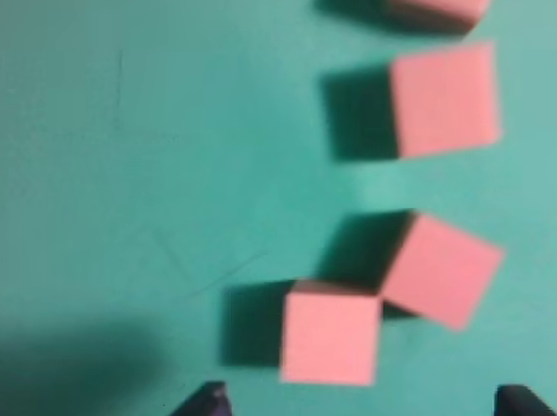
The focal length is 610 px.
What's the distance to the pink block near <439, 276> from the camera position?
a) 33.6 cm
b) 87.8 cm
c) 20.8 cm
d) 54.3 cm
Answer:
c)
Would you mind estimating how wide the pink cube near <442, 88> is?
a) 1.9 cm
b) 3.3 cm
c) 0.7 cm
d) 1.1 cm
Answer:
b)
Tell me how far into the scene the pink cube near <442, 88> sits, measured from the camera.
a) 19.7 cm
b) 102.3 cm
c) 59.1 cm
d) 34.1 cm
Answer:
a)
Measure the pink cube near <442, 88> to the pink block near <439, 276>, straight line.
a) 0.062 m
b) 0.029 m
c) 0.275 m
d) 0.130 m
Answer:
a)
